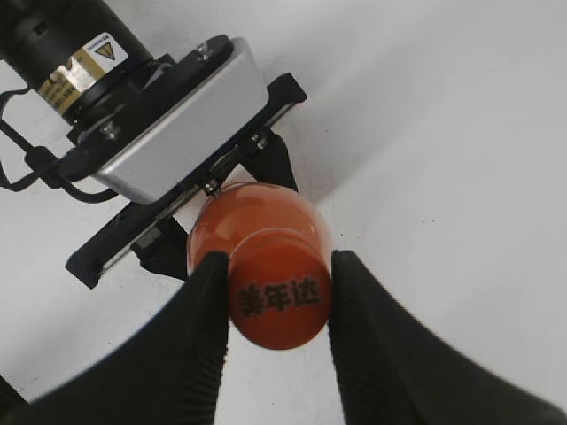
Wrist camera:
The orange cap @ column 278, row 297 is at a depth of 114 mm.
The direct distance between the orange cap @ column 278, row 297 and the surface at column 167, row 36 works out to 280 mm.
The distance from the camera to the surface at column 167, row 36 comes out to 334 mm.
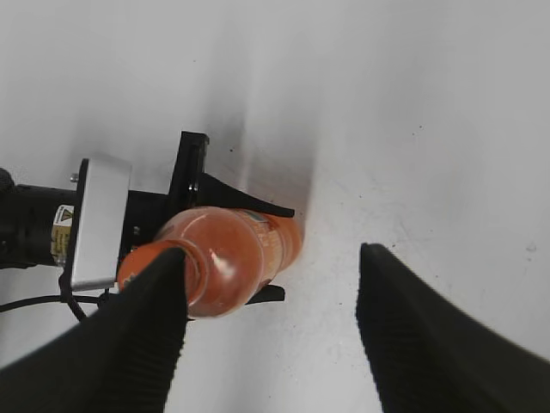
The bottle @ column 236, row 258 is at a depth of 191 mm.
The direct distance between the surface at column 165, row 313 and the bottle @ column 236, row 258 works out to 92 mm.
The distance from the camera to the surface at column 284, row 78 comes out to 394 mm.
